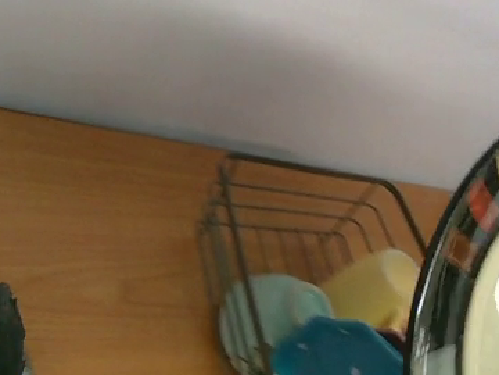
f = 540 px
(1) If this photo were rotated 90 degrees clockwise, would the blue dotted plate @ (336, 370) end up nearer the top or bottom?
Solution: Bottom
(2) The blue dotted plate @ (336, 370) gets reached by a sideways scan starting at the image centre if the scan goes which way, right or left?
Solution: Right
